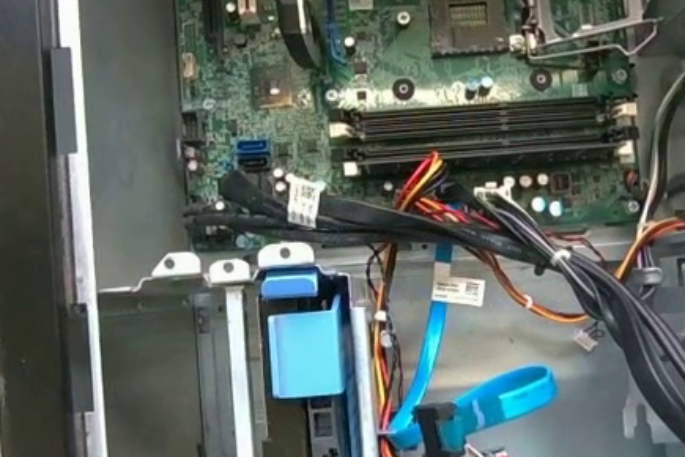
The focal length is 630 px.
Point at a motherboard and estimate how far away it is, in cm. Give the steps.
Location: (373, 24)
Opposite edges: (180, 55), (632, 55)
Size in the image = 632 - 180 = 452 px
Real size ~ 24.4 cm
Distance from the camera = focal length * real size / size in the image = 630 * 24.4 / 452 = 34.0 cm
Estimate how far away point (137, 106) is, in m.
0.277
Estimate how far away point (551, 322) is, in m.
0.352
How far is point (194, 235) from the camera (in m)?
0.324
